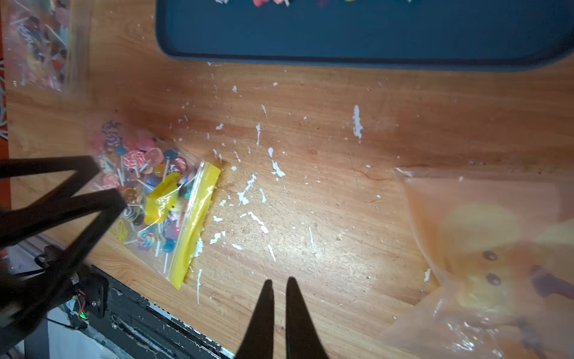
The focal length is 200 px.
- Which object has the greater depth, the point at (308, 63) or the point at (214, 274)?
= point at (214, 274)
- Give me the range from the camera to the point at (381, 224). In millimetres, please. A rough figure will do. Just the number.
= 186
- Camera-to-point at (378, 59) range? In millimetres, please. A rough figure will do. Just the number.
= 173
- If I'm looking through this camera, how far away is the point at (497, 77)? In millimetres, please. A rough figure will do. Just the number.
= 149
